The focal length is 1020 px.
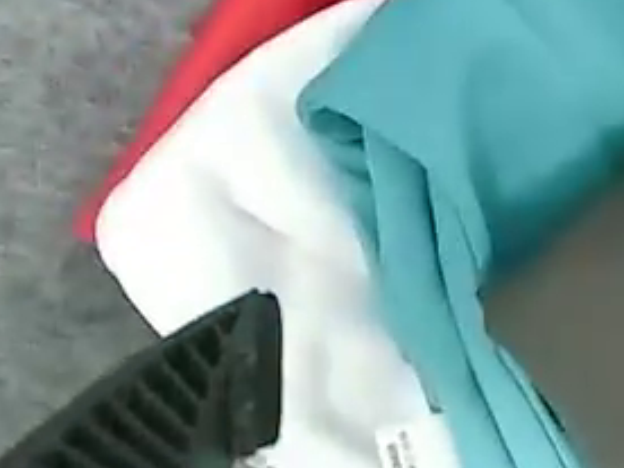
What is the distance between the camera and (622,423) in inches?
6.80

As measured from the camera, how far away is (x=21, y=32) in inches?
9.10

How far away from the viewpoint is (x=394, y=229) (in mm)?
186

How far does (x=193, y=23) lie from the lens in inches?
9.22

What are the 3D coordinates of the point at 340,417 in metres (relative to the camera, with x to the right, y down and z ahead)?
(0.006, 0.037, 0.210)

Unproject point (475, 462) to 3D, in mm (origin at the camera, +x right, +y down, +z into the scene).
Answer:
(31, 43, 198)

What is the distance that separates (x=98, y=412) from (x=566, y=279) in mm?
89

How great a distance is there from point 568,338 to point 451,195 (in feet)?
0.099

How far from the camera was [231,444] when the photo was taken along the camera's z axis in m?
0.121

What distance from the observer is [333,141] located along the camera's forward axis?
19.6 cm

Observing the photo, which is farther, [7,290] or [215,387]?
[7,290]

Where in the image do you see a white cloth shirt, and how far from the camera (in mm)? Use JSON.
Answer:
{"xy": [229, 231], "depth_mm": 207}

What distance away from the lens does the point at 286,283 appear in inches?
8.17

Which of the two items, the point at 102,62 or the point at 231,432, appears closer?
the point at 231,432

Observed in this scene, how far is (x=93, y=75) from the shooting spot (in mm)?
235

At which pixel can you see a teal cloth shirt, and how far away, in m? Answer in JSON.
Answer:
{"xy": [609, 48], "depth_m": 0.184}

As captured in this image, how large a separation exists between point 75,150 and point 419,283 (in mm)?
95

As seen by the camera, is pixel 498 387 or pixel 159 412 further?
pixel 498 387

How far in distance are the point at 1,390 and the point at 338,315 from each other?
9.6cm
